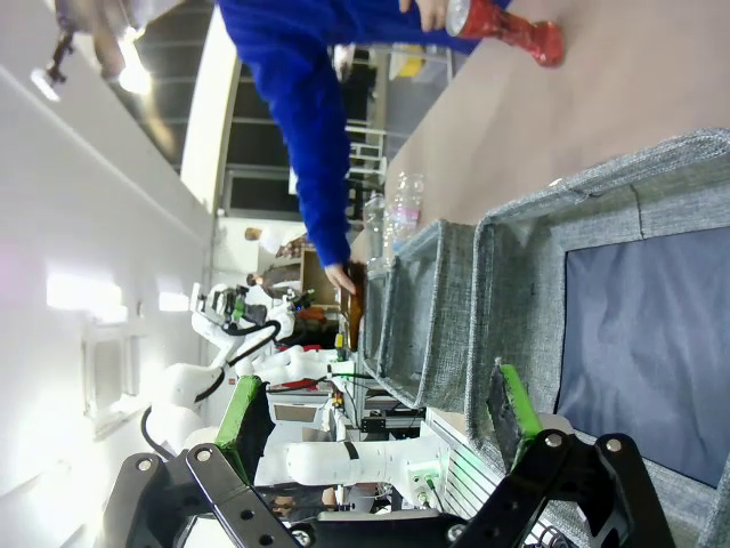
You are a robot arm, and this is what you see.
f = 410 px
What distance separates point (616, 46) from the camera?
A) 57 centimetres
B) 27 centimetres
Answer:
B) 27 centimetres
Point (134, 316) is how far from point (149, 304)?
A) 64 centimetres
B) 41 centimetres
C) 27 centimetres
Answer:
B) 41 centimetres
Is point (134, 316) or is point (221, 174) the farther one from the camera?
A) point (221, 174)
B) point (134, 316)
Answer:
A) point (221, 174)
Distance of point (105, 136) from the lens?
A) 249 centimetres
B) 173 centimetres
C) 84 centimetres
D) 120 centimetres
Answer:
A) 249 centimetres
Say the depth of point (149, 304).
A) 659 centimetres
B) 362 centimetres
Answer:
B) 362 centimetres
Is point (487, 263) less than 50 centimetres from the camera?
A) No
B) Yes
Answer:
B) Yes
